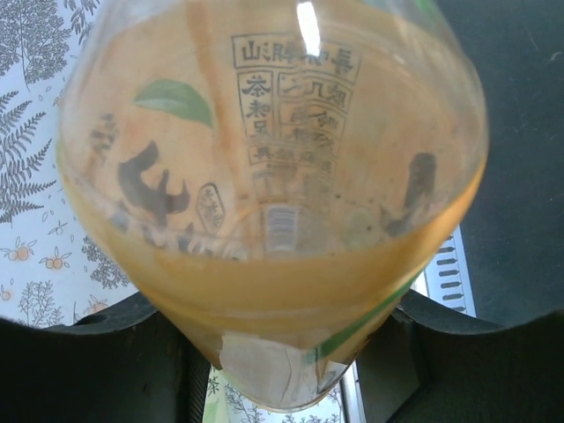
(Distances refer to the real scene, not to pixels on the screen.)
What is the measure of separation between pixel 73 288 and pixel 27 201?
3.92 inches

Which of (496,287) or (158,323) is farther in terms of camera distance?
(496,287)

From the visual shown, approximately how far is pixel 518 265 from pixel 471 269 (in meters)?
0.044

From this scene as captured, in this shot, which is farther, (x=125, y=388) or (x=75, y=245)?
(x=75, y=245)

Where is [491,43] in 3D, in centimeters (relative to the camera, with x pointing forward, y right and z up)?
(34.2, 21.3, 16.9)

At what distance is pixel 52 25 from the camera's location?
35.7 cm

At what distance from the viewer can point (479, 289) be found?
32.0 centimetres

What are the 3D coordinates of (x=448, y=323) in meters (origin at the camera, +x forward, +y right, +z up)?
(0.072, 0.036, -0.024)

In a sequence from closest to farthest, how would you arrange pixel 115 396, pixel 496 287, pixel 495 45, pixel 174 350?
pixel 115 396, pixel 174 350, pixel 496 287, pixel 495 45

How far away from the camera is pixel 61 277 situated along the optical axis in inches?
13.07

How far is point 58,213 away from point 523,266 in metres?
0.451

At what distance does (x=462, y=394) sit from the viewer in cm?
5.4

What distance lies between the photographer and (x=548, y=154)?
1.081 ft

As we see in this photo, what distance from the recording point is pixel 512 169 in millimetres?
329

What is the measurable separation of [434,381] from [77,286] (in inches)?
13.82

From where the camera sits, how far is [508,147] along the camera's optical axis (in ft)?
1.088

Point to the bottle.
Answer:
[274, 176]

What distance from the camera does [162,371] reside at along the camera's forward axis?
81mm
